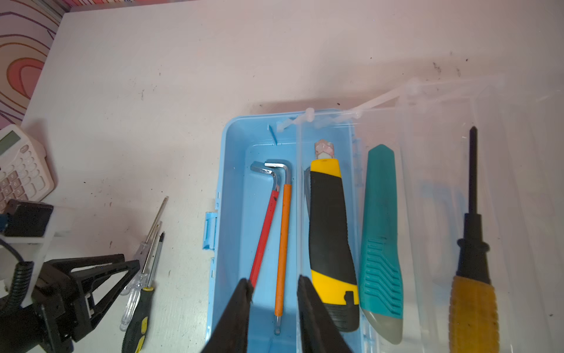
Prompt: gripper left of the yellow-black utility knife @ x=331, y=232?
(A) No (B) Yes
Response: (B)

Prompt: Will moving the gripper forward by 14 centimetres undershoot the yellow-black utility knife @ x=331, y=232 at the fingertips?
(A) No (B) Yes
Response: (A)

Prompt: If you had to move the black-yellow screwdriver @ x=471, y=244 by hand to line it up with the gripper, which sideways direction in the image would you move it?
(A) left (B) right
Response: (A)

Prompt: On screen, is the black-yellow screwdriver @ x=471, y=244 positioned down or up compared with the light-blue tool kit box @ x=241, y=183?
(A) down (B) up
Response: (A)

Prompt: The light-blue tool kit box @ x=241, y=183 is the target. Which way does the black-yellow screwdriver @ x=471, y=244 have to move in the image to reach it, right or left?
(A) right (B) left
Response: (B)

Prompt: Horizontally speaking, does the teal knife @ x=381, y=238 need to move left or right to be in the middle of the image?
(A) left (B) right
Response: (A)

